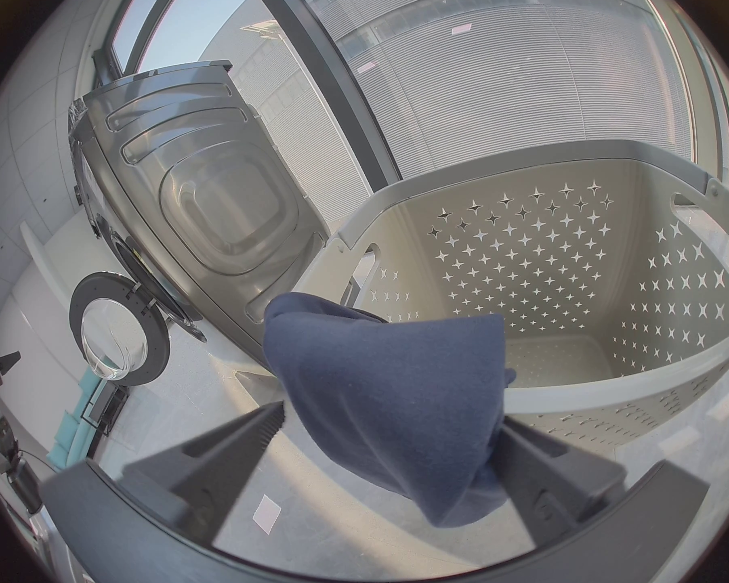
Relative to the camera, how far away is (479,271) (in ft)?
0.957

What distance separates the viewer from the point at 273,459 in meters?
0.405

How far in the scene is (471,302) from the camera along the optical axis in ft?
1.100

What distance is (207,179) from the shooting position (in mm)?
315

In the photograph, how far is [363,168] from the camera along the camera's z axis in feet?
2.198

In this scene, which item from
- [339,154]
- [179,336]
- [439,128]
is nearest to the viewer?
[439,128]

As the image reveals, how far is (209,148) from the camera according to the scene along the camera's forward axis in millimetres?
310

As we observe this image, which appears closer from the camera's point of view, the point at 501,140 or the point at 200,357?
the point at 501,140

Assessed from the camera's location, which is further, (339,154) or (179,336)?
(179,336)

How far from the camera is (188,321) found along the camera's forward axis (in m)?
0.446

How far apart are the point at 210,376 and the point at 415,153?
1.349 meters

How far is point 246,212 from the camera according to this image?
0.387 m

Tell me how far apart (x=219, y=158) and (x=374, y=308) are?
43.4 centimetres

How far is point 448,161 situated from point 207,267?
2.726 feet

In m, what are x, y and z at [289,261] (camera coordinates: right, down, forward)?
(-0.174, -0.070, 0.473)

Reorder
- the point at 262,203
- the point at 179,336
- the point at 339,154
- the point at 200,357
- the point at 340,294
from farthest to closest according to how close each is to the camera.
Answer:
1. the point at 179,336
2. the point at 200,357
3. the point at 339,154
4. the point at 262,203
5. the point at 340,294

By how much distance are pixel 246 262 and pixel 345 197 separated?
2.283 feet

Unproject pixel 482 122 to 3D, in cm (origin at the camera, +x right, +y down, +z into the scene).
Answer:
(40.5, -59.3, 54.7)

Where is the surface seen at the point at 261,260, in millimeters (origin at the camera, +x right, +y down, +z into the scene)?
(-215, -65, 411)

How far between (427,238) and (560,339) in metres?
0.336

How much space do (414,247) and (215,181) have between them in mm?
395

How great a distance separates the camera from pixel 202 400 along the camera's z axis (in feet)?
2.389

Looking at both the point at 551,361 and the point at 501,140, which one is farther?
the point at 501,140
